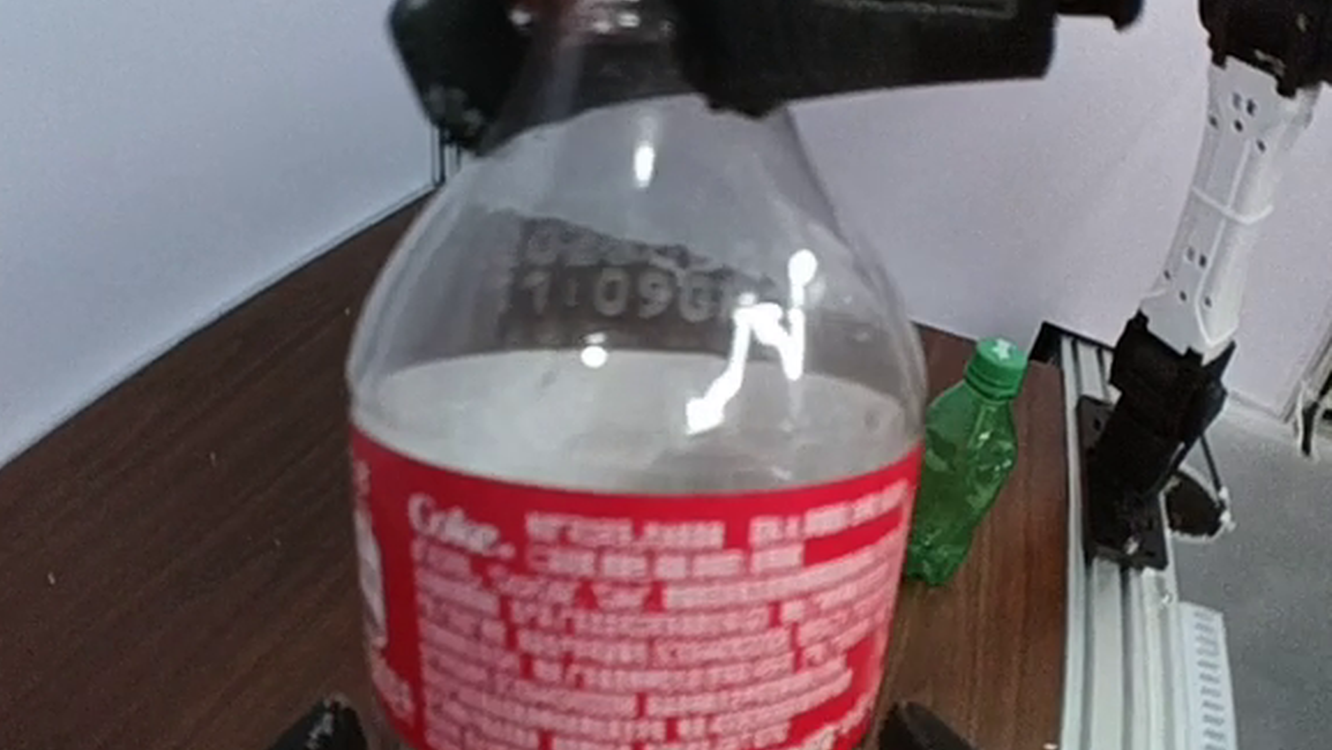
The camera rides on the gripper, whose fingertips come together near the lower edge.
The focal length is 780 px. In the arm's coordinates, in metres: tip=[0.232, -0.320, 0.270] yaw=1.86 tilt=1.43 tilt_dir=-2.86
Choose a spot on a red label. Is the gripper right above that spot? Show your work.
Red label: at (596, 656)
Where the gripper would land: (621, 748)
Gap right in the picture ≈ -0.005 m
Gap up in the picture ≈ -0.015 m, ignoring height (the point only appears above the landing spot because of the viewpoint)
Picture right, in the arm's axes = (cos(yaw), sin(yaw)) = (cos(1.86), sin(1.86)) = (-0.285, 0.958)
Picture up, in the arm's axes = (-sin(yaw), cos(yaw)) = (-0.958, -0.285)
Move = gap right × picture right + gap up × picture up = -0.005 × (-0.285, 0.958) + (-0.015) × (-0.958, -0.285) = (0.016, -0.001) m
Goal = tip + move = (0.232, -0.320) + (0.016, -0.001) = (0.248, -0.321) m
Length of the move = √(0.016² + (-0.001)²) = 0.016 m
Lined up (within 0.02 m)? 0.016 < 0.02, so yes
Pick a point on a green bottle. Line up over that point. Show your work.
Green bottle: at (970, 421)
Where the gripper would land: (621, 748)
Gap right in the picture ≈ 0.190 m
Gap up in the picture ≈ 0.249 m
Picture right, in the arm's axes = (cos(yaw), sin(yaw)) = (cos(1.86), sin(1.86)) = (-0.285, 0.958)
Picture up, in the arm's axes = (-sin(yaw), cos(yaw)) = (-0.958, -0.285)
Move = gap right × picture right + gap up × picture up = 0.190 × (-0.285, 0.958) + 0.249 × (-0.958, -0.285) = (-0.293, 0.111) m
Goal = tip + move = (0.232, -0.320) + (-0.293, 0.111) = (-0.061, -0.209) m
Length of the move = √((-0.293)² + 0.111²) = 0.313 m
Lined up before moving (within 0.02 m)? 0.313 ≥ 0.02, so no
